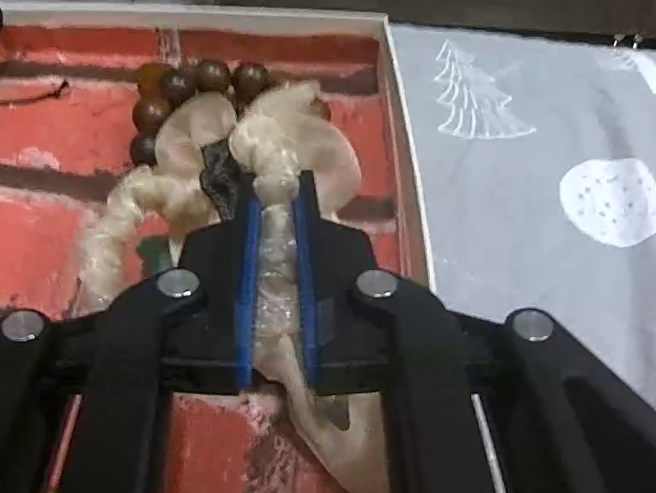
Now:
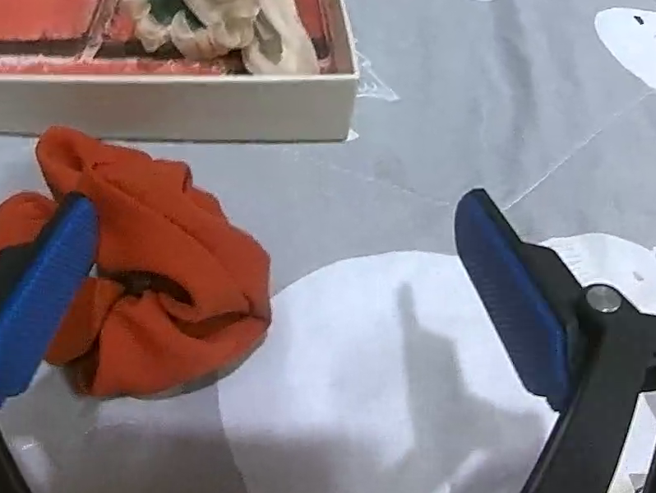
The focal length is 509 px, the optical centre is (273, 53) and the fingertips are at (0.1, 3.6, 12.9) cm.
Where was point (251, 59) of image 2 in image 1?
[301, 420]
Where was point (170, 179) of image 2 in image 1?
out of view
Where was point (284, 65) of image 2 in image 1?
[349, 436]
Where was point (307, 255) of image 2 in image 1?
out of view
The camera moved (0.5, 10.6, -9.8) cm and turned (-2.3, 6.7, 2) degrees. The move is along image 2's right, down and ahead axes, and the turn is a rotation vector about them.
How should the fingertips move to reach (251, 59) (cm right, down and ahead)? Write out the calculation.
Same point in image 1: (301, 420)
Lens distortion: too large to triangulate
Estimated depth ≈ 23.1 cm
Right of the camera = (x - centre x) × depth / focal length = (251 - 273) × 23.1 / 509 = -1.0 cm
Down from the camera = (y - centre y) × depth / focal length = (59 - 53) × 23.1 / 509 = 0.3 cm
From the fingertips = (right, down, depth) - fingertips = (-1.0, 0.3, 23.1) - (0.1, 3.6, 12.9) = (-1.1, -3.3, 10.2) cm
Between the fingers? no
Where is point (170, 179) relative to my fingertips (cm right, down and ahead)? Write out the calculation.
Same point in image 1: out of view, so can't triangulate
Estimated depth ≈ 13.6 cm
Right of the camera = (x - centre x) × depth / focal length = (170 - 273) × 13.6 / 509 = -2.8 cm
Down from the camera = (y - centre y) × depth / focal length = (179 - 53) × 13.6 / 509 = 3.4 cm
From the fingertips = (right, down, depth) - fingertips = (-2.8, 3.4, 13.6) - (0.1, 3.6, 12.9) = (-2.9, -0.2, 0.7) cm
Between the fingers? maybe
